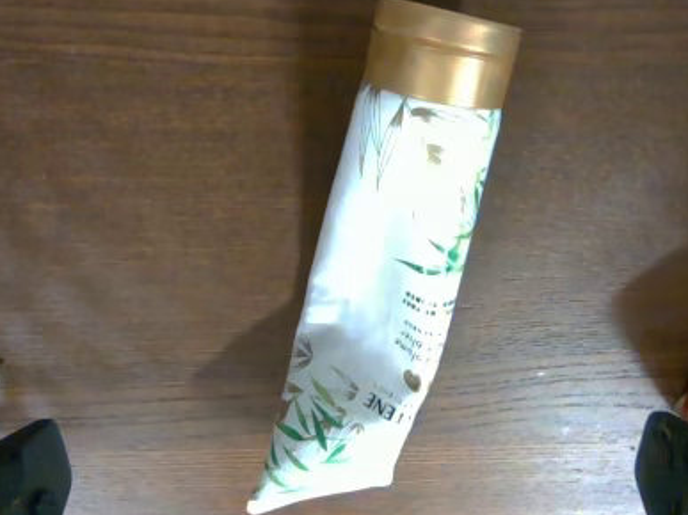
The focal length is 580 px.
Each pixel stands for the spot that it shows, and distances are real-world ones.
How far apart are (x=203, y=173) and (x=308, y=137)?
4.4cm

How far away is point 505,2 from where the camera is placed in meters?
0.21

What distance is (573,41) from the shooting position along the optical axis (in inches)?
8.39

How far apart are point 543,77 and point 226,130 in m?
0.12

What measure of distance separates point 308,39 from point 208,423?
6.92 inches

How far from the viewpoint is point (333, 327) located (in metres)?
0.24

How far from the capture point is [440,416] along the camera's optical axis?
27.4 centimetres

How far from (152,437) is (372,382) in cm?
11.7

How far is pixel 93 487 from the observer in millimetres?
283

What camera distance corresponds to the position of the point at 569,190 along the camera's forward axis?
0.769 feet

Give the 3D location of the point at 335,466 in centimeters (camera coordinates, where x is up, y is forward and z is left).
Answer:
(-8.3, 23.1, 0.3)

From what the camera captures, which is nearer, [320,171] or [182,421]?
[320,171]

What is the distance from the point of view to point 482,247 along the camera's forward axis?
243 mm

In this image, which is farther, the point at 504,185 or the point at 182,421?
the point at 182,421

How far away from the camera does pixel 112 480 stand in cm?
28.2

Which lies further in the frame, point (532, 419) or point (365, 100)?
point (532, 419)

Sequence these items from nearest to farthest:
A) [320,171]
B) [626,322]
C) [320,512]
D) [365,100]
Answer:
[365,100] < [320,171] < [626,322] < [320,512]

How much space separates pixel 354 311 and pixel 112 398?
0.12m

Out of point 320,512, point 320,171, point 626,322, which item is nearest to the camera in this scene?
point 320,171

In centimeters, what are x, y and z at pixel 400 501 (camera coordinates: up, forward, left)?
(-12.3, 29.2, -2.9)

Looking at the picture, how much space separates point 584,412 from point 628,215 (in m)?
0.10

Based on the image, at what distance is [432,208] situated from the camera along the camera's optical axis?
0.617ft

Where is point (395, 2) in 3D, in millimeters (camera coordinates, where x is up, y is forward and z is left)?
(77, 172, -16)
